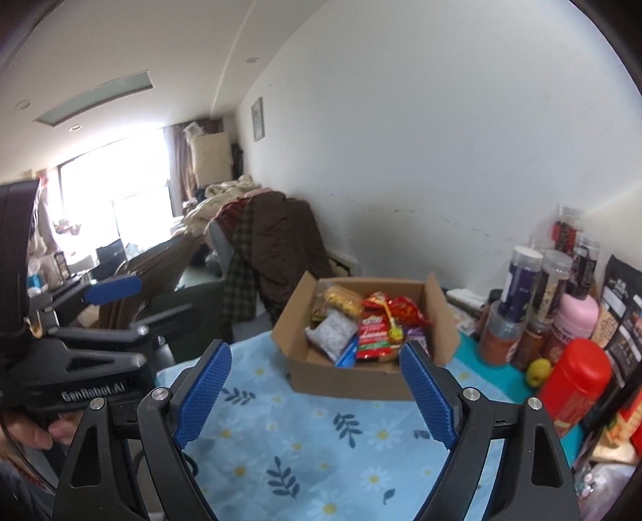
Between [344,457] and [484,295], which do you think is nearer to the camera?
[344,457]

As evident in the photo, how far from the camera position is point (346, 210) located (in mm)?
1068

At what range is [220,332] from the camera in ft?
3.764

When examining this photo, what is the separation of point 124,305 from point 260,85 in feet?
6.492

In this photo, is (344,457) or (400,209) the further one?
(400,209)

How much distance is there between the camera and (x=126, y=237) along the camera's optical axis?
9.532 ft

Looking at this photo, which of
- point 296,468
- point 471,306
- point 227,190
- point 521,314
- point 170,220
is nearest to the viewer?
point 296,468

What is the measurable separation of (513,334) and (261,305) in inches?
34.58

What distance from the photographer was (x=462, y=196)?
0.548 metres

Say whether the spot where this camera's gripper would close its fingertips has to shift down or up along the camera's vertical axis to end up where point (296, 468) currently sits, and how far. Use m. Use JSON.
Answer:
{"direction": "down", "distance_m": 0.219}

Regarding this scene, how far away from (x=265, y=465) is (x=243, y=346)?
0.827 ft

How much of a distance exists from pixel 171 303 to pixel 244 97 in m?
2.317

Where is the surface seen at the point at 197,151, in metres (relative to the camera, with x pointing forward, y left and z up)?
(2.513, 1.460, 1.492)

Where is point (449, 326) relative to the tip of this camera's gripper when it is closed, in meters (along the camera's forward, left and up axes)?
(0.191, -0.194, -0.042)

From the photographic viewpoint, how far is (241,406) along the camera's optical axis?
34.4 centimetres

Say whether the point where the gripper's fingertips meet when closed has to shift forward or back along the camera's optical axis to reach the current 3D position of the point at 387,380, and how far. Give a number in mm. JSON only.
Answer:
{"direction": "forward", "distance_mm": 185}

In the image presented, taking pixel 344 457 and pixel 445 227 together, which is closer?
pixel 344 457

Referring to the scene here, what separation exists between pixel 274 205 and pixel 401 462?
939 millimetres

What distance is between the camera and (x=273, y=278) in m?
0.955

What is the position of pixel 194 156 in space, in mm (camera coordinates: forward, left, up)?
(2530, 1493, 1436)

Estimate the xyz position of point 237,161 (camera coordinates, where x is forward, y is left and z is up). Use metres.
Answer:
(2.777, 0.989, 1.405)

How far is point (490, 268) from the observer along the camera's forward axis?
52.0 centimetres

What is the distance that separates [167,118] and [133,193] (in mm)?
1211

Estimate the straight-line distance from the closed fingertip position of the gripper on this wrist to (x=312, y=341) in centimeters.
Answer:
32.2

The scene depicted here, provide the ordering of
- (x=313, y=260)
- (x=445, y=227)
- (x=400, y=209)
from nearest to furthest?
(x=445, y=227)
(x=400, y=209)
(x=313, y=260)

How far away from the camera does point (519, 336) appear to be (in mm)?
317

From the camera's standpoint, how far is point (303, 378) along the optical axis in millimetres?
354
